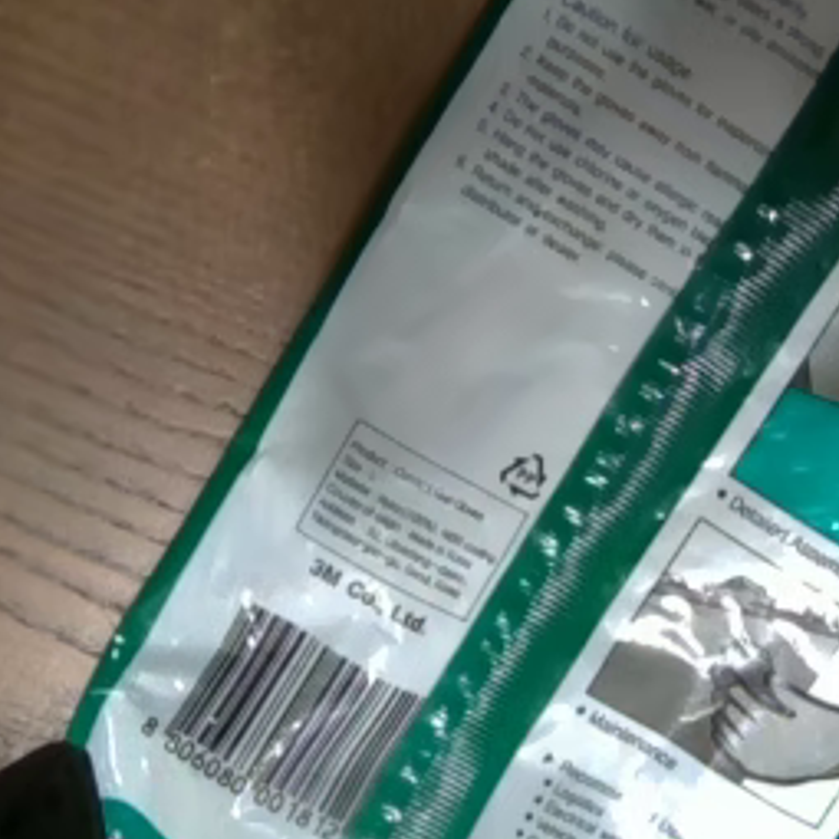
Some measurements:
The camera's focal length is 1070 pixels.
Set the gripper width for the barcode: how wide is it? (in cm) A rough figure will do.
Measured across, the barcode comes to 4 centimeters.
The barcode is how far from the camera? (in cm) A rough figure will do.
Measured from the camera, the barcode is 19 centimeters away.
